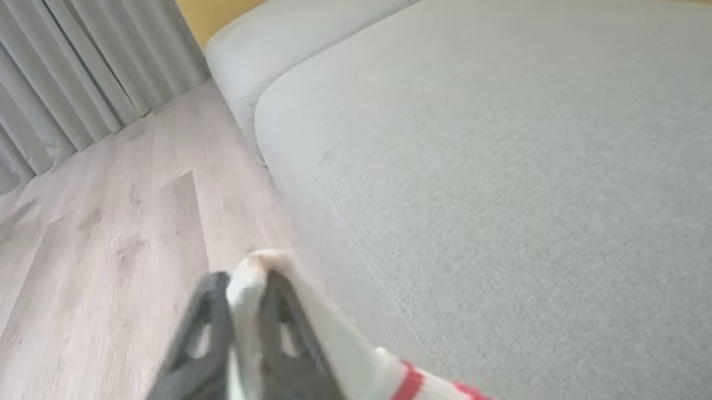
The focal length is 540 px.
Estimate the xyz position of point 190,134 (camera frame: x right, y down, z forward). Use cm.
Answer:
(-76.2, -30.6, 242.6)

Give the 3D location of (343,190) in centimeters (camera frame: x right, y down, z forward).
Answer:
(-1.8, -1.2, 70.2)

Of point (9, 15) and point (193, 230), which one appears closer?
point (193, 230)

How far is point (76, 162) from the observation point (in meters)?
2.911

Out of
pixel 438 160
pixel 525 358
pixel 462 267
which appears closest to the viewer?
pixel 525 358

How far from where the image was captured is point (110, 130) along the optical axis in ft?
10.203

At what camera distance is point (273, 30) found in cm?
165.1

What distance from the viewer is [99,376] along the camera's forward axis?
1116 millimetres

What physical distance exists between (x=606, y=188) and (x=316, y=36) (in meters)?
1.026

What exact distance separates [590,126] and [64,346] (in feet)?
4.235

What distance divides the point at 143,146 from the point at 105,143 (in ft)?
1.815

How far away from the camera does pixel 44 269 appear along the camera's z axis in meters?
1.771

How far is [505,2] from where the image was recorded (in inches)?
40.61

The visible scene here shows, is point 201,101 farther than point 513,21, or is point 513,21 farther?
point 201,101

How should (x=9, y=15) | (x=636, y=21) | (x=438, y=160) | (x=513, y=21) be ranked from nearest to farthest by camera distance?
1. (x=438, y=160)
2. (x=636, y=21)
3. (x=513, y=21)
4. (x=9, y=15)

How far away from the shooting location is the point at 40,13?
9.083 ft

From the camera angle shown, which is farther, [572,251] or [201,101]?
[201,101]

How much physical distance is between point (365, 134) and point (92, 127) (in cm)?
281.5

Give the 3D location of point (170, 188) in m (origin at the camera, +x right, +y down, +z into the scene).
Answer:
(-0.693, -0.047, 1.948)

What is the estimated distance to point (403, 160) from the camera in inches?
26.40

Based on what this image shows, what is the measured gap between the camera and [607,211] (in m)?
0.472

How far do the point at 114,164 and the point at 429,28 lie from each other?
199.5 cm

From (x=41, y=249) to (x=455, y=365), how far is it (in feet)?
6.564
